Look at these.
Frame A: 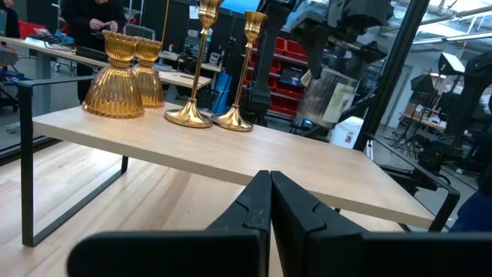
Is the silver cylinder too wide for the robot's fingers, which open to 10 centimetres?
No.
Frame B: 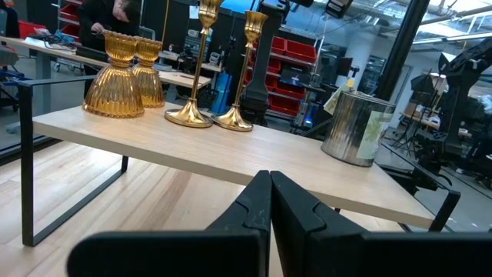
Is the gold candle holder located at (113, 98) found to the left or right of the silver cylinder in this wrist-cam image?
Left.
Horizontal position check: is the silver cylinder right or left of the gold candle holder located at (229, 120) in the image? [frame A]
Right.
